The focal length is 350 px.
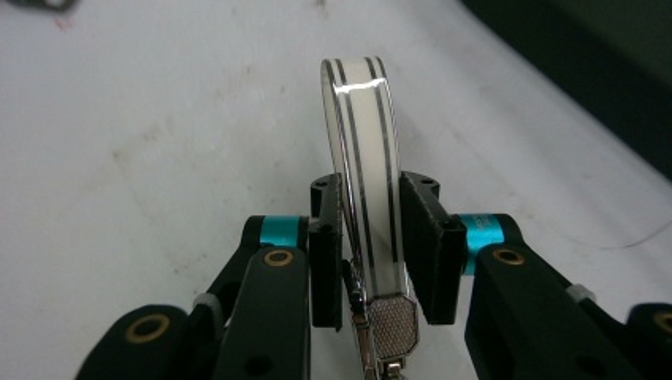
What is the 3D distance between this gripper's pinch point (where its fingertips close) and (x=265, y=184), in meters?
0.044

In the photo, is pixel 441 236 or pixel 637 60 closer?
pixel 441 236

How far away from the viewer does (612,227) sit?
11.9cm

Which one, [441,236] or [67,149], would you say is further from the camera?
[67,149]

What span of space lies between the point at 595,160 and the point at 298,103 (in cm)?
11.7

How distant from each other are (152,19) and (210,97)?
0.193 ft

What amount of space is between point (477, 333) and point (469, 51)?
122 millimetres

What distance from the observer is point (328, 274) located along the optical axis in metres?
0.075

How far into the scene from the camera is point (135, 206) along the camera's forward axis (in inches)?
5.45

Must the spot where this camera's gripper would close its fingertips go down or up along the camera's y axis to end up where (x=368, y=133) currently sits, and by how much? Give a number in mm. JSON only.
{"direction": "up", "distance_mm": 21}

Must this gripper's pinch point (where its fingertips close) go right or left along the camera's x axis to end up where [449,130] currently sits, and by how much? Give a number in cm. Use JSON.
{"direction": "right", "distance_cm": 3.6}

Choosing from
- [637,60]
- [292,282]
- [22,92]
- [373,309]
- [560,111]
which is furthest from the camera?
[22,92]

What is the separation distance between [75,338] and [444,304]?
13.2 centimetres

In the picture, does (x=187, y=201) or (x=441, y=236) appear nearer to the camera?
(x=441, y=236)

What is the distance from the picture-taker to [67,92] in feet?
0.526

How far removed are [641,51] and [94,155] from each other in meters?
0.207

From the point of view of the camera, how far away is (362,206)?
92mm

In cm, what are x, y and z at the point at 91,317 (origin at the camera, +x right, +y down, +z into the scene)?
(-9.0, 4.7, 12.6)

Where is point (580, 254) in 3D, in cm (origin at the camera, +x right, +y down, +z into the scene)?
(8.4, 2.2, 11.7)

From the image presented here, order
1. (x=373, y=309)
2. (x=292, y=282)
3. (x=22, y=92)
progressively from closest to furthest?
(x=292, y=282), (x=373, y=309), (x=22, y=92)

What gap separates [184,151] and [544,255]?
14.3 centimetres

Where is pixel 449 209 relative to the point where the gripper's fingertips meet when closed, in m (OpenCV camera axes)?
(0.033, 0.001, 0.014)

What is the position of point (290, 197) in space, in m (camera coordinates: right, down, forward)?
(-0.017, 0.003, 0.133)

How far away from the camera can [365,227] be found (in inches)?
3.57

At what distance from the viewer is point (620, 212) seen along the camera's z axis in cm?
12.0

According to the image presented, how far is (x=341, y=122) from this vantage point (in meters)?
0.093

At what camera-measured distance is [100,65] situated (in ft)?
0.536
